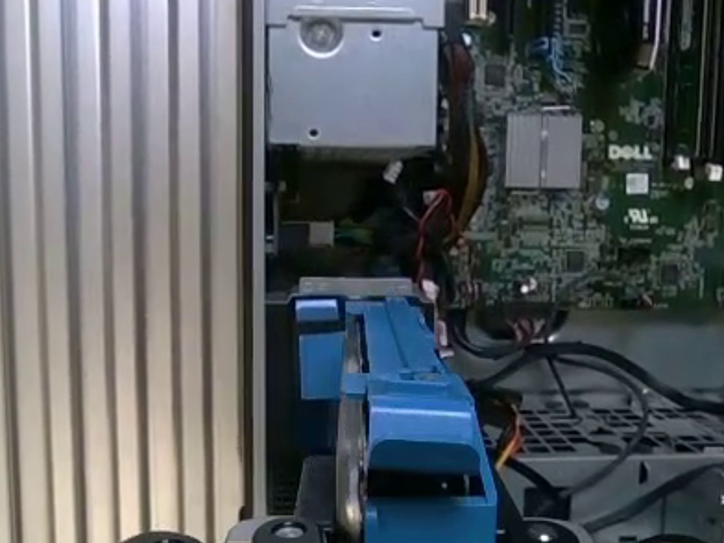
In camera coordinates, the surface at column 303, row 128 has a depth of twenty-seven centimetres.
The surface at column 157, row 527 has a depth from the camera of forty-five centimetres.
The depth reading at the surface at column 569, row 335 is forty-five centimetres.
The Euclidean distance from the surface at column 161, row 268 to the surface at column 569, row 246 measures twenty-four centimetres.
